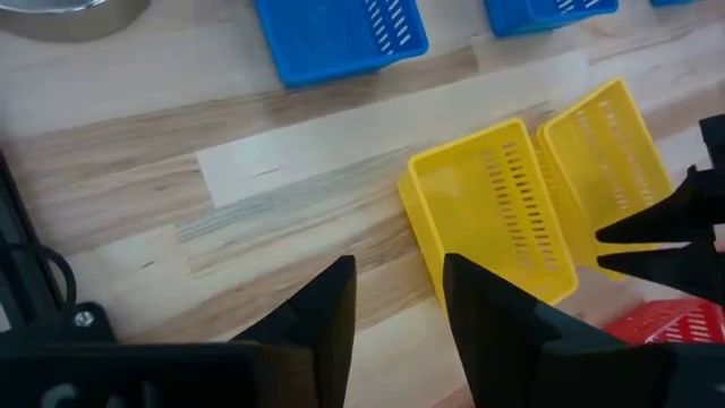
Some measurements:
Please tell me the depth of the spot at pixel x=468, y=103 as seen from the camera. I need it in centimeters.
34 cm
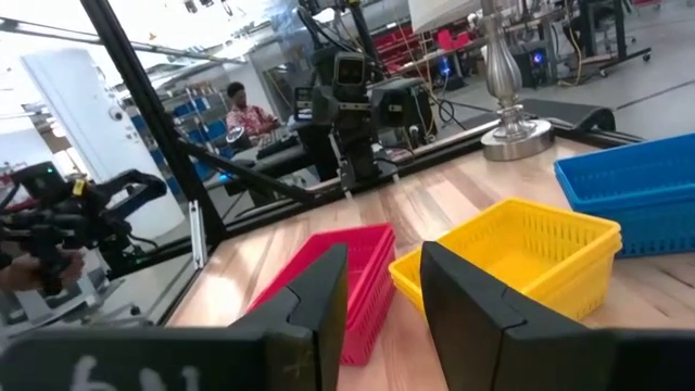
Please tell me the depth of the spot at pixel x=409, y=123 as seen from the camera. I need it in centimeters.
60 cm
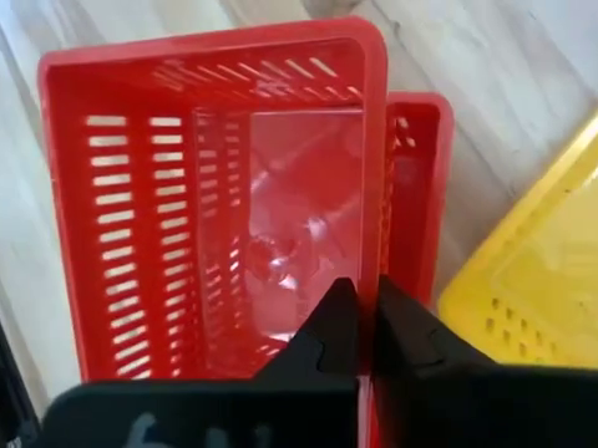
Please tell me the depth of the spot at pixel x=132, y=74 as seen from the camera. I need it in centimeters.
12 cm
